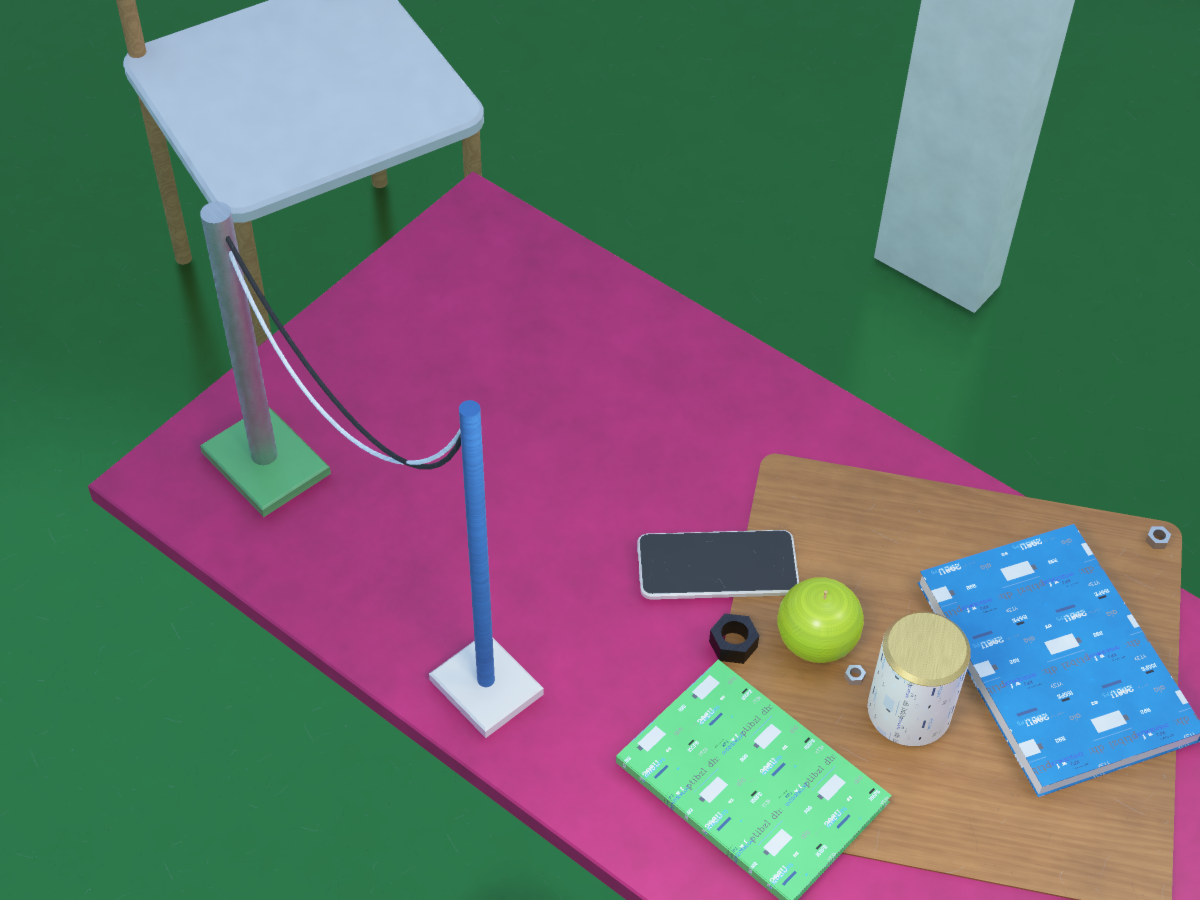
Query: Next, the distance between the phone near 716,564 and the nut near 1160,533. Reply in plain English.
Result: The distance of the phone near 716,564 from the nut near 1160,533 is about 0.43 metres.
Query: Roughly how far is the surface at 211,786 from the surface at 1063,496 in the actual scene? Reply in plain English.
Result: The distance separating the surface at 211,786 and the surface at 1063,496 is roughly 1.39 metres.
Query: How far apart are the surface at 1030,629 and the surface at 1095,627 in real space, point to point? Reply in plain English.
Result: The surface at 1030,629 and the surface at 1095,627 sit about 0.06 metres from each other.
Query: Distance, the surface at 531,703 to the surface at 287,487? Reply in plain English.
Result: distance from the surface at 531,703 to the surface at 287,487 is roughly 0.33 metres
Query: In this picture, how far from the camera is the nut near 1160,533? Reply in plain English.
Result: Along the camera's viewing axis, the nut near 1160,533 is 1.81 metres out.
